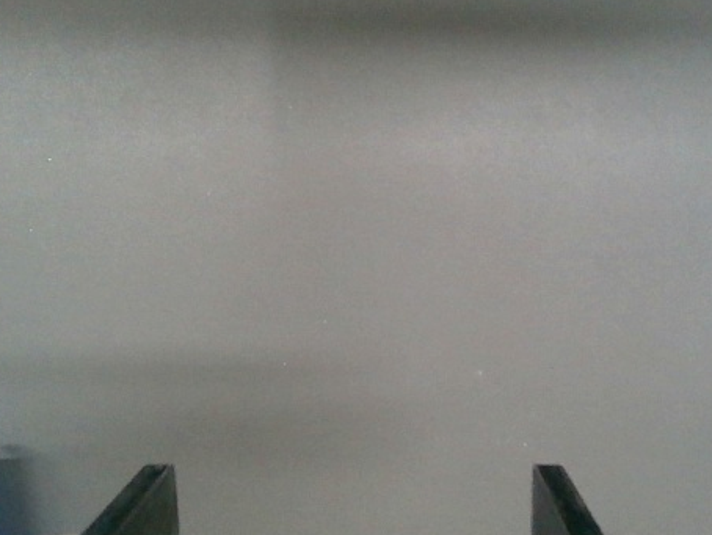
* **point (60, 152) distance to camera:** 22.8 in
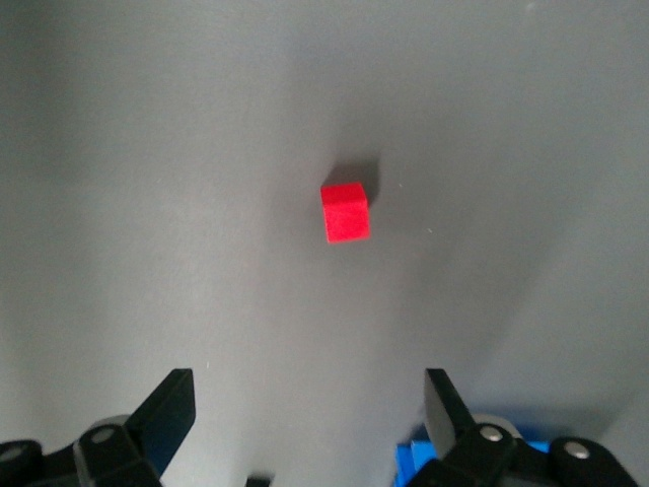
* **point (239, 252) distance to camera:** 14.3 in
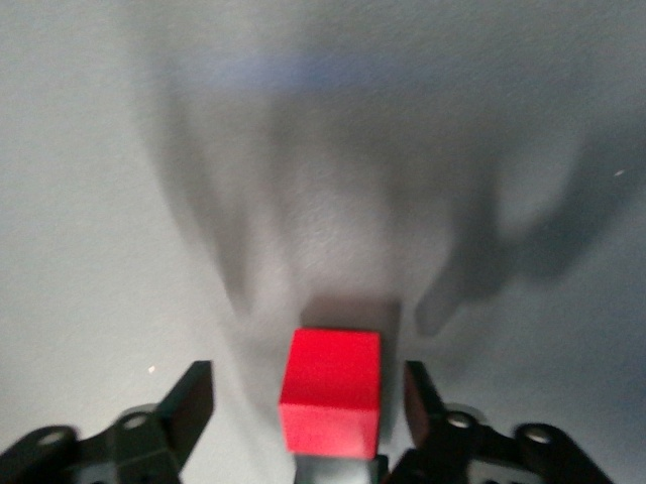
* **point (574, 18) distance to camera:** 3.8 in
